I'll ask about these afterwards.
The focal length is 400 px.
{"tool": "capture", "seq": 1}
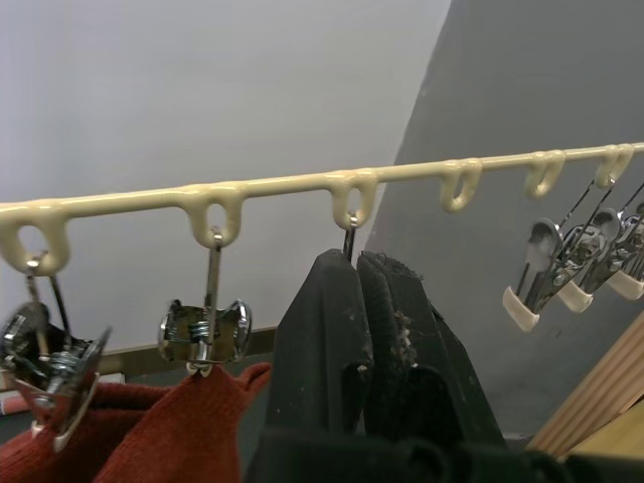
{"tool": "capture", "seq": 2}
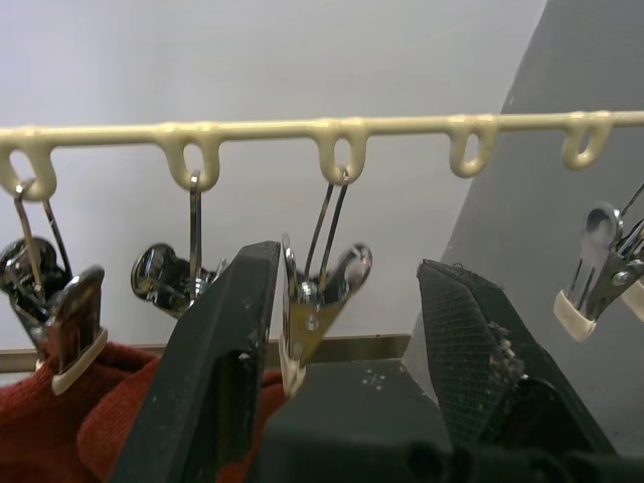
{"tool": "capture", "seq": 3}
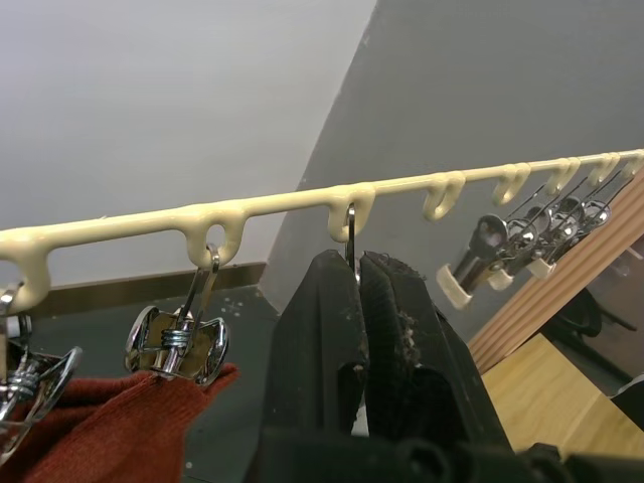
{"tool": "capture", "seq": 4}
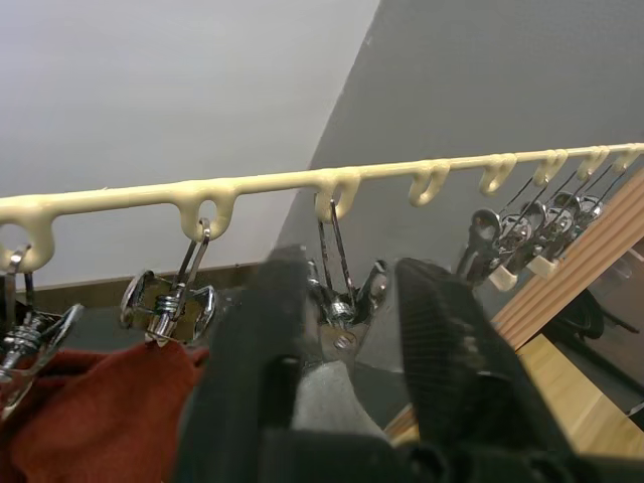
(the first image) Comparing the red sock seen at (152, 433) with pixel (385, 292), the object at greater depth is the red sock seen at (152, 433).
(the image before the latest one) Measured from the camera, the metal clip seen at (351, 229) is 4.4 inches away.
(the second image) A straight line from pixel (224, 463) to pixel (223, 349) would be 0.8 inches long.
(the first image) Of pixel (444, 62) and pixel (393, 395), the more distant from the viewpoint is pixel (444, 62).
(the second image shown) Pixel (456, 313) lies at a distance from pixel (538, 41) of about 33.4 inches.
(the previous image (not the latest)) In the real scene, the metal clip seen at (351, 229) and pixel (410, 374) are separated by 2.2 inches, point to point.
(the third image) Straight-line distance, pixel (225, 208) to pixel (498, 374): 15.7 inches.
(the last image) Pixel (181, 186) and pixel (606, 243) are 17.6 inches apart.
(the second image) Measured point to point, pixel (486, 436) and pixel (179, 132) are 4.7 inches apart.
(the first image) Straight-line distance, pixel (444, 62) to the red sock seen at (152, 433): 33.9 inches.
